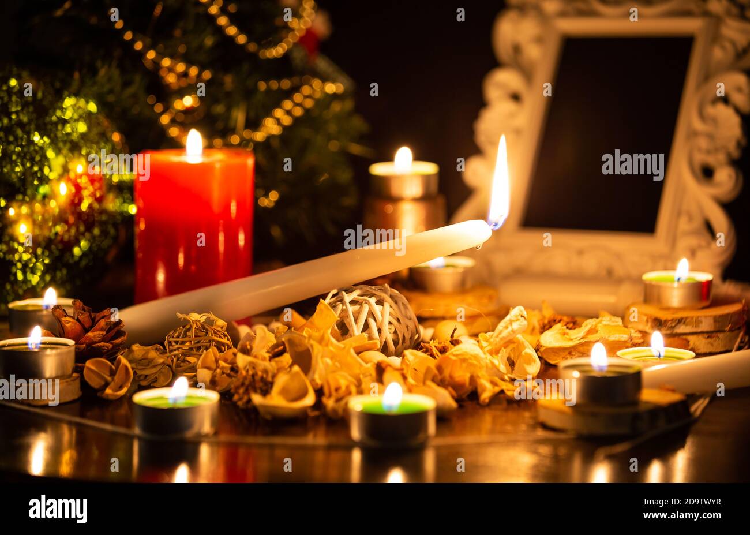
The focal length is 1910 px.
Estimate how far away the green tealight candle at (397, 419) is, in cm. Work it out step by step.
Opposite edges: (348, 415), (436, 415)
True size ≈ 4.1 cm
Size in pixels = 436 - 348 = 88 px
Depth = focal length · true size / size in pixels = 1910 · 4.1 / 88 = 89.0 cm
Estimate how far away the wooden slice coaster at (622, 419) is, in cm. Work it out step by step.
Opposite edges: (538, 422), (690, 406)
True size ≈ 7.2 cm
Size in pixels = √((690 - 538)² + (422 - 406)²) = 153 px
Depth = focal length · true size / size in pixels = 1910 · 7.2 / 153 = 89.9 cm
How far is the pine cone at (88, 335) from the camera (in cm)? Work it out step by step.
Opposite edges: (58, 332), (125, 332)
True size ≈ 3.6 cm
Size in pixels = 125 - 58 = 67 px
Depth = focal length · true size / size in pixels = 1910 · 3.6 / 67 = 102.6 cm
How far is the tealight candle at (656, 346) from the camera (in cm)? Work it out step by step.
Opposite edges: (616, 353), (695, 356)
True size ≈ 4.1 cm
Size in pixels = √((695 - 616)² + (356 - 353)²) = 79 px
Depth = focal length · true size / size in pixels = 1910 · 4.1 / 79 = 99.1 cm
